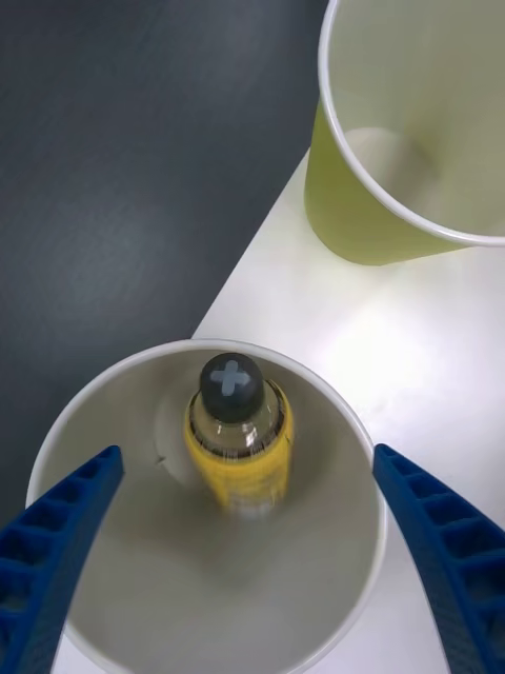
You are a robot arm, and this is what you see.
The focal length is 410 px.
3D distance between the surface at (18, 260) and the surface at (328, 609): 45.9 cm.
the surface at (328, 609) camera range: 25.3 cm.
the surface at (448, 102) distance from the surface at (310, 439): 33.8 cm.
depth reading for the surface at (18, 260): 46.9 cm.
